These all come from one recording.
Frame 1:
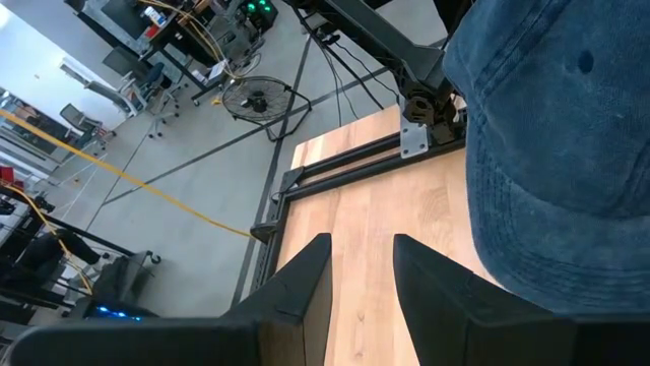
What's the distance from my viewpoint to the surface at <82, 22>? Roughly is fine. 4.6 m
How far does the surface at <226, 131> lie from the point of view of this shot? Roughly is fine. 3.5 m
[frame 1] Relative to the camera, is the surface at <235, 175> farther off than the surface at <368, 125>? Yes
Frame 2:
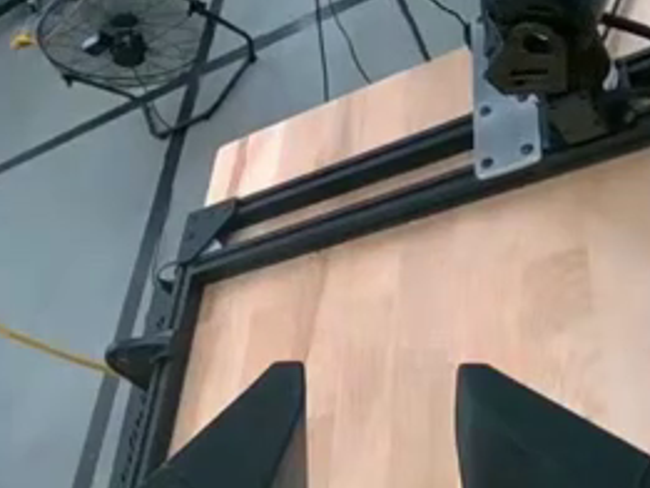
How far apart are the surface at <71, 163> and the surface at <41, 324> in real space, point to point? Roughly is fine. 0.8 m
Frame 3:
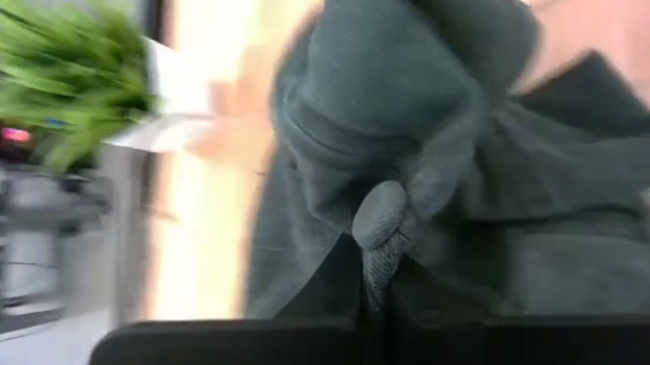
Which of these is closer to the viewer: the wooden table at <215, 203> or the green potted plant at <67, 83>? The green potted plant
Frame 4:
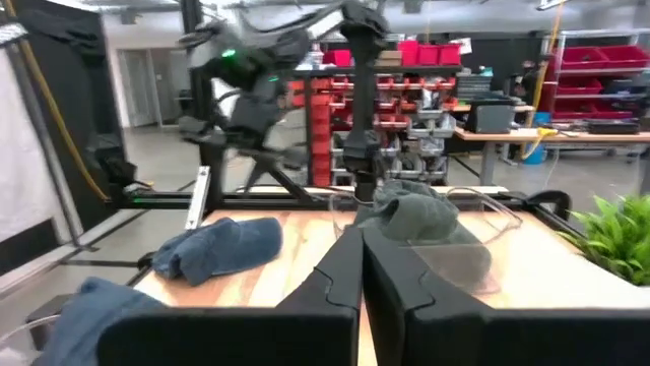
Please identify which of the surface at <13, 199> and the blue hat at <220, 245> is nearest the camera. The blue hat at <220, 245>
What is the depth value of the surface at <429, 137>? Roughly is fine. 2.2 m
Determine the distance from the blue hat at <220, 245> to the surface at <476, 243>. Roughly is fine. 0.4 m
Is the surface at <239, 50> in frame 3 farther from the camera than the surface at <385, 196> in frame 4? No
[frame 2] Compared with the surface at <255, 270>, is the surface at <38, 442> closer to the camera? No
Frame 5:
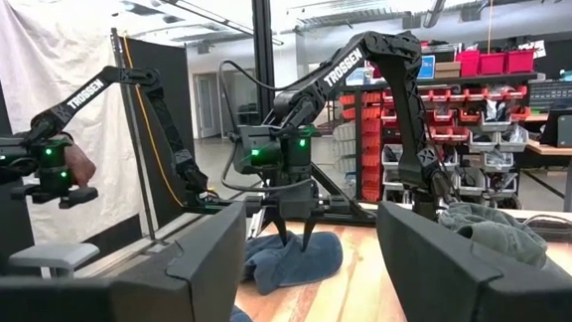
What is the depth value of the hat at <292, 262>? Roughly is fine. 0.5 m
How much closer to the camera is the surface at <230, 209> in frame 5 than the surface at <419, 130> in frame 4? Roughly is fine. 2.1 m
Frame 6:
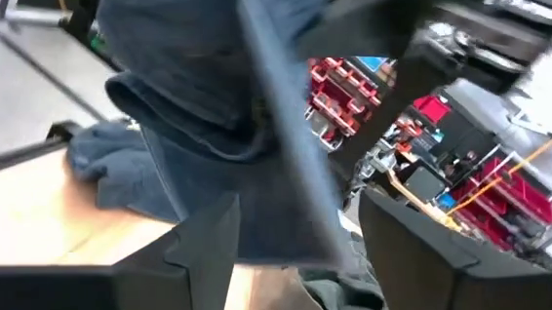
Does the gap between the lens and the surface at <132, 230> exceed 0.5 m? No
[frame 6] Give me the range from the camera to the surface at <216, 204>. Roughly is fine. 0.1 m
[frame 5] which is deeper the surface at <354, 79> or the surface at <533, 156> The surface at <354, 79>
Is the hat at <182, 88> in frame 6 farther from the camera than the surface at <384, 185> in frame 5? No
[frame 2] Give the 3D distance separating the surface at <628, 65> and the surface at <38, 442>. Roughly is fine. 2.0 m
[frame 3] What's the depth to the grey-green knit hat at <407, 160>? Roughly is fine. 0.1 m
